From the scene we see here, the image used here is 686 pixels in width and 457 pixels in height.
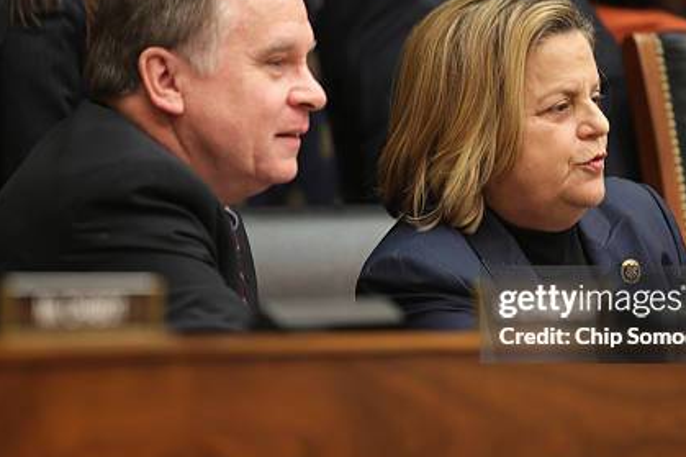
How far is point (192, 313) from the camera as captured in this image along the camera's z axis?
121 inches

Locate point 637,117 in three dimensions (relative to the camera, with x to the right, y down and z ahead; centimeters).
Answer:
(51, -19, 589)

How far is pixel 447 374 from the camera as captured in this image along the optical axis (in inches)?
107

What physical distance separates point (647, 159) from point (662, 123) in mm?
72

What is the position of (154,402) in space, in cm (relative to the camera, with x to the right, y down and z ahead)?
(-14, 13, 257)

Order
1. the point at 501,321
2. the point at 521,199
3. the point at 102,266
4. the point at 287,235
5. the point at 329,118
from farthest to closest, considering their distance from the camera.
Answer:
1. the point at 329,118
2. the point at 287,235
3. the point at 521,199
4. the point at 102,266
5. the point at 501,321

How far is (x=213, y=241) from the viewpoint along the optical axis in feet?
11.8

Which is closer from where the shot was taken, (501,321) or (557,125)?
(501,321)

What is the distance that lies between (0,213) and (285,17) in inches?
17.8

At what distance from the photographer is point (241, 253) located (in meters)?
4.17

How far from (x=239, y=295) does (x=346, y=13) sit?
6.15 feet

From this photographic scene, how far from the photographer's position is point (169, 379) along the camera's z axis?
257 centimetres

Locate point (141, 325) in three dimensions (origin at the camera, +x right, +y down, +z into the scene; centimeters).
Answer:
(-15, 7, 254)

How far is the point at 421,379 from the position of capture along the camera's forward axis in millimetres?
2694

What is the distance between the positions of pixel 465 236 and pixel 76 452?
153cm

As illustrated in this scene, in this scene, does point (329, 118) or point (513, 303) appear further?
point (329, 118)

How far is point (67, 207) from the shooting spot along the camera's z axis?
11.4 feet

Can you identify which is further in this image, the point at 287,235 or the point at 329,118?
the point at 329,118

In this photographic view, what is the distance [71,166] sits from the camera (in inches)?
140

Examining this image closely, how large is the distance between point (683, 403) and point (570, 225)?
1.32 metres

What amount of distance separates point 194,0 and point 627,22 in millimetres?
2548

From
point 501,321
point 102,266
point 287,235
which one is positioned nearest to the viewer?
point 501,321

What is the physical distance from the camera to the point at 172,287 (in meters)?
3.20
